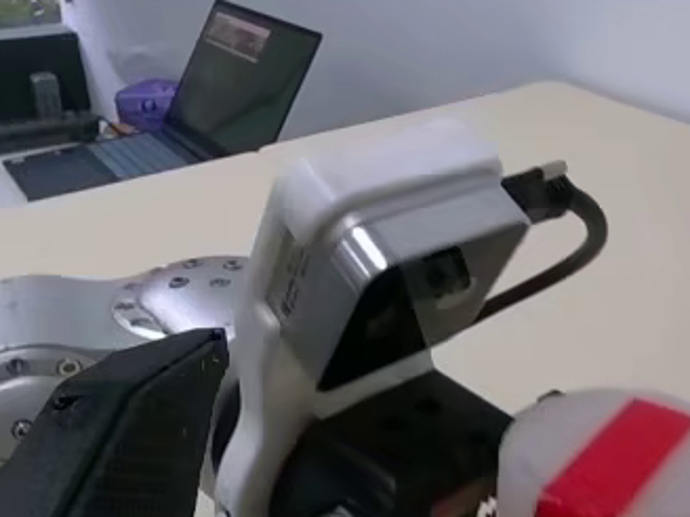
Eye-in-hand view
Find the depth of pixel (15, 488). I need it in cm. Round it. 7
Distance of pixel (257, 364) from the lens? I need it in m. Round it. 0.16
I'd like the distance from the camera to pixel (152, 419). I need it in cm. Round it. 8
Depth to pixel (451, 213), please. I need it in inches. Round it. 6
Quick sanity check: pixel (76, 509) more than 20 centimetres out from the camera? no
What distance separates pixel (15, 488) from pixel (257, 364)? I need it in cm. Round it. 9
